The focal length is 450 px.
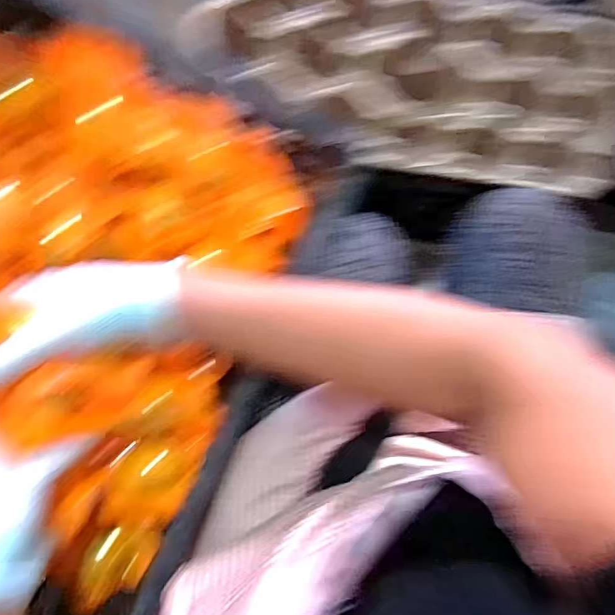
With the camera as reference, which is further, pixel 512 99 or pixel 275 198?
pixel 512 99

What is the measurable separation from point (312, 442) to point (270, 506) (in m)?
0.057

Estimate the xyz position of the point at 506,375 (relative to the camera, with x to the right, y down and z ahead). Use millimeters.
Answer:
(98, 34, 228)

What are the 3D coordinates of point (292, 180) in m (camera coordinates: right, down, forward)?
(-0.016, -0.120, 0.430)

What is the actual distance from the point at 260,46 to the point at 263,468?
17.64 inches

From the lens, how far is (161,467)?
34.7cm

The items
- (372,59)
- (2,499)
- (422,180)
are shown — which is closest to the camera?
(2,499)

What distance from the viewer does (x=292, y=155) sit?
1.393 ft

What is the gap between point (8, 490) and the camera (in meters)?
0.283

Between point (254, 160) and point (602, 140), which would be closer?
point (254, 160)

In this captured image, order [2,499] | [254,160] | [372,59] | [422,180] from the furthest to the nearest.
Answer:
[422,180] > [372,59] > [254,160] > [2,499]

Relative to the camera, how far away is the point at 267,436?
34.4 cm

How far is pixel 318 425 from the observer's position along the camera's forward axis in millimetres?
348

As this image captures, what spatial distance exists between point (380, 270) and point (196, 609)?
0.824 feet

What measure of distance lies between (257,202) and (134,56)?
0.535ft

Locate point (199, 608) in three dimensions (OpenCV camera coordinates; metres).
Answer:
(-0.060, 0.165, 0.238)

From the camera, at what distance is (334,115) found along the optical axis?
0.536m

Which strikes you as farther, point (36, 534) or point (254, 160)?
point (254, 160)

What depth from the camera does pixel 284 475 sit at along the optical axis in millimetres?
341

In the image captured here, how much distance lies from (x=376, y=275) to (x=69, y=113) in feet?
0.969

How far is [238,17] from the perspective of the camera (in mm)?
498

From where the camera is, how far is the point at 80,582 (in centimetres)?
36.0

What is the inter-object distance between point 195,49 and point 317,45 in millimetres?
136
